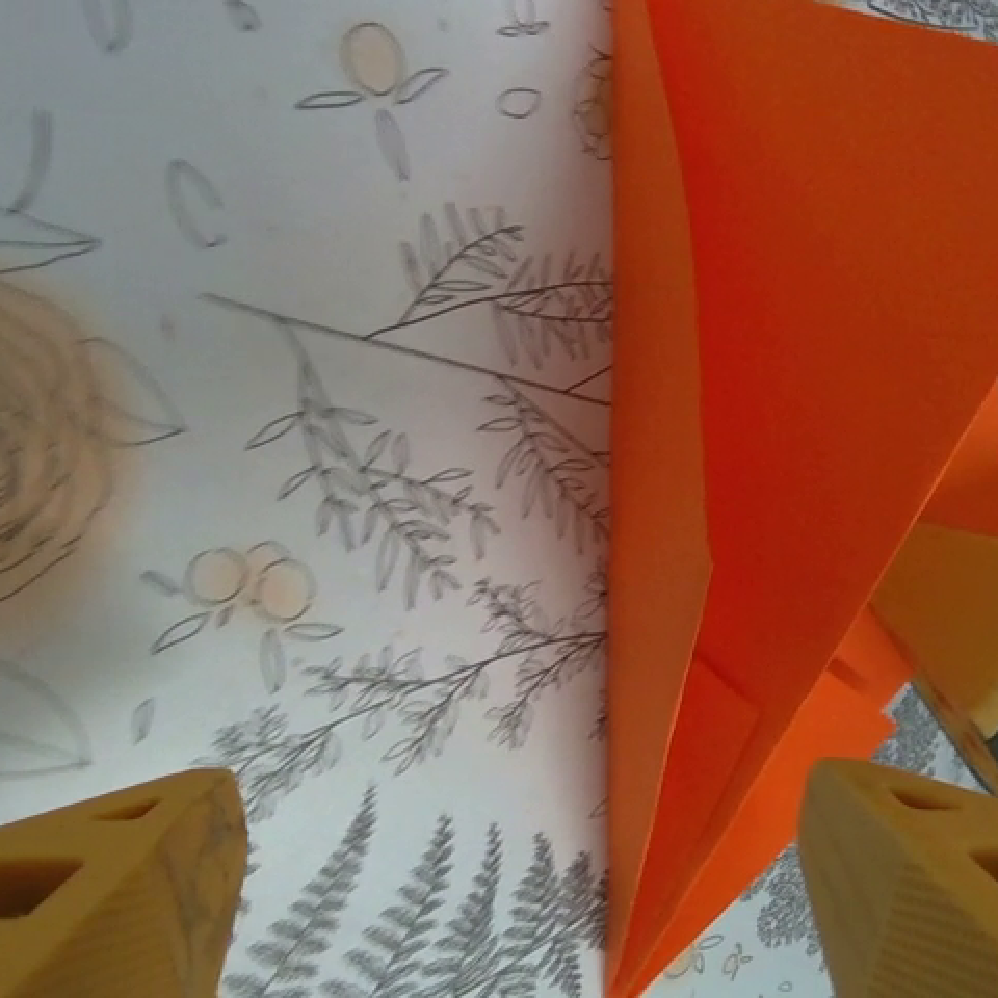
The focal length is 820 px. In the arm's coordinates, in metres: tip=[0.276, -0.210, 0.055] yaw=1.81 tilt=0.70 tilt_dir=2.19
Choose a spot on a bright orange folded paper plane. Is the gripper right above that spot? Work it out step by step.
Bright orange folded paper plane: at (784, 354)
Where the gripper would land: (340, 676)
Error right in the picture ≈ 0.053 m
Error up in the picture ≈ 0.050 m
Picture right, in the arm's axes = (cos(yaw), sin(yaw)) = (cos(1.81), sin(1.81)) = (-0.237, 0.972)
Picture up, in the arm's axes = (-sin(yaw), cos(yaw)) = (-0.972, -0.237)
Move = error right × picture right + error up × picture up = 0.053 × (-0.237, 0.972) + 0.050 × (-0.972, -0.237) = (-0.061, 0.040) m
New position = tip + move = (0.276, -0.210) + (-0.061, 0.040) = (0.215, -0.170) m
Length of the move = √((-0.061)² + 0.040²) = 0.073 m
Lined up (within 0.02 m)? 0.073 ≥ 0.02, so no
